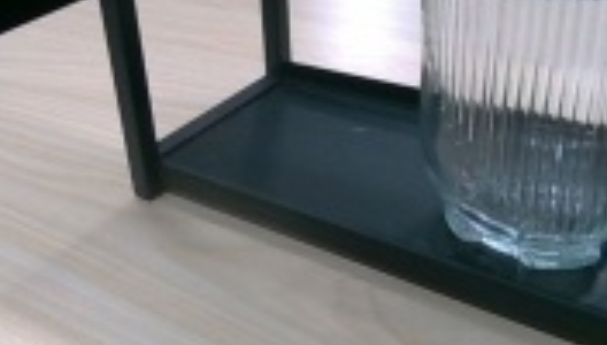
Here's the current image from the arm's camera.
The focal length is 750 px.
Q1. What distance separates point (287, 94) from point (494, 15) (inches)? No need to be exact. Return JSON.
A1. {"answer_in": 7}

Q2. depth from camera for the jar
I need it in inches. No need to be exact. Return JSON.
A2. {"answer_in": 8}

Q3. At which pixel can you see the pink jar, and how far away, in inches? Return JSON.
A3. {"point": null, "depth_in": null}

